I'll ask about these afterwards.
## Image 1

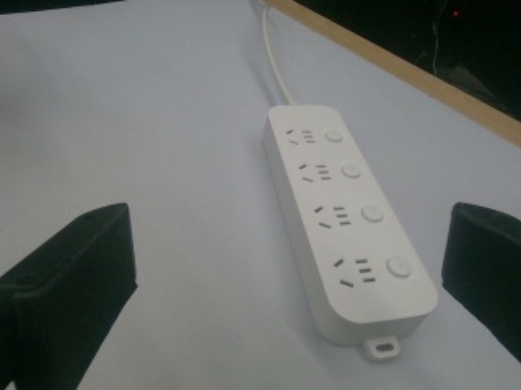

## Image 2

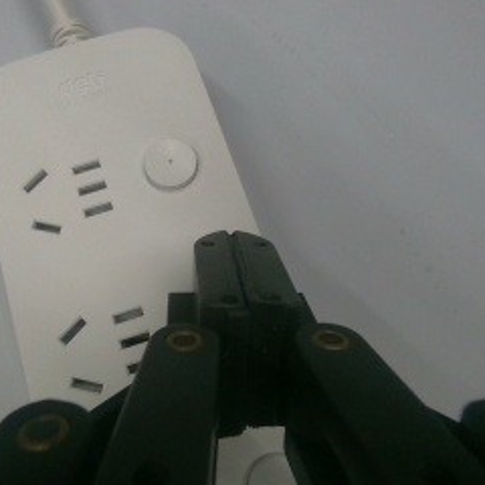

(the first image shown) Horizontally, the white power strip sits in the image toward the right.
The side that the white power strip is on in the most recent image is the left.
